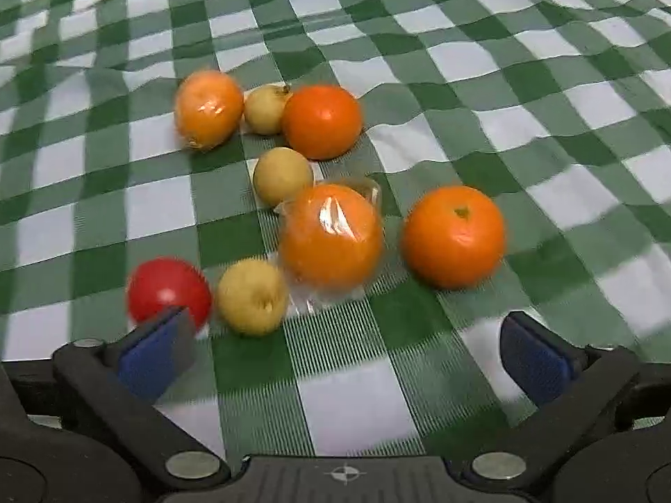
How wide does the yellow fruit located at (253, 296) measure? about 2.6 cm
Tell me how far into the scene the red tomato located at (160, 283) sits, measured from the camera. about 17.4 cm
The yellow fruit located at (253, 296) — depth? about 17.3 cm
